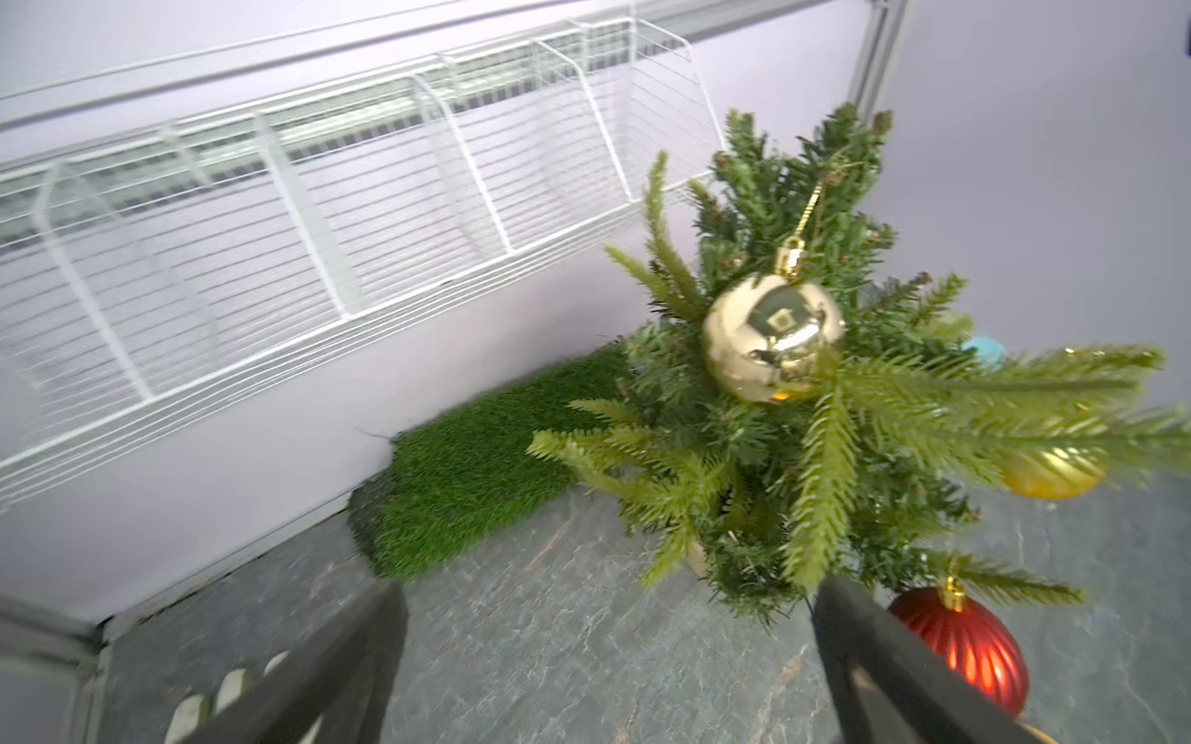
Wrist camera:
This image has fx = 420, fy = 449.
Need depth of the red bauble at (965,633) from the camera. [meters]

0.193 m.

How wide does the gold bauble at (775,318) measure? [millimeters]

47 mm.

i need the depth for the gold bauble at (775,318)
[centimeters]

17.1 cm.

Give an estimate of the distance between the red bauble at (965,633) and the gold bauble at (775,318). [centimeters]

16.7 cm.

